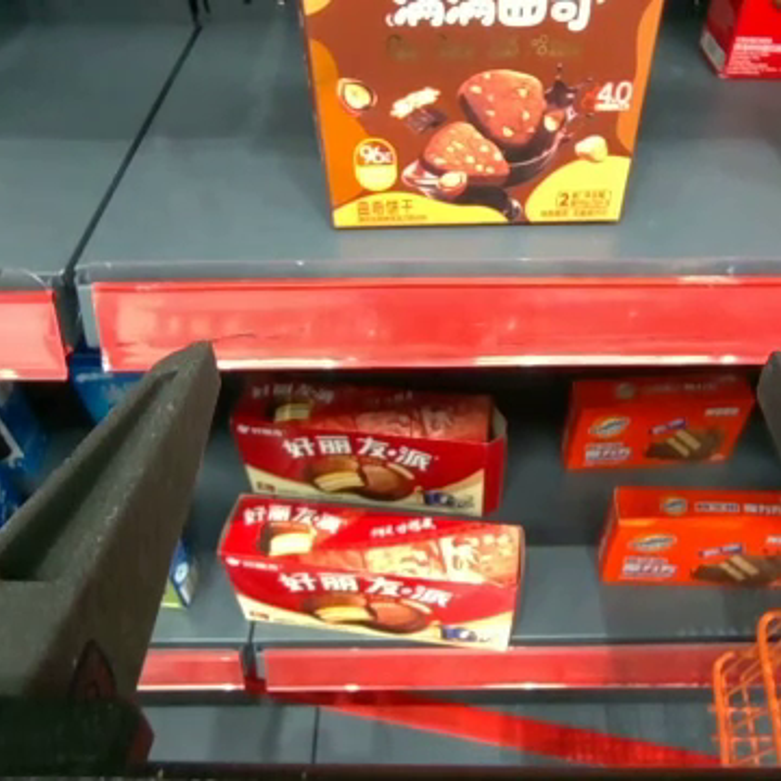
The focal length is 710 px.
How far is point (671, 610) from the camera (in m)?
0.609
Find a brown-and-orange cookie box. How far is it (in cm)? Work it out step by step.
Pixel: (480, 109)
Edges: (317, 113), (638, 113)
Size in pixels = 638 - 317 = 321 px
True size ≈ 12.8 cm
Distance from the camera = focal length · true size / size in pixels = 710 · 12.8 / 321 = 28.3 cm
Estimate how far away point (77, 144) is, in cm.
36.8
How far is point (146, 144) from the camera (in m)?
0.368
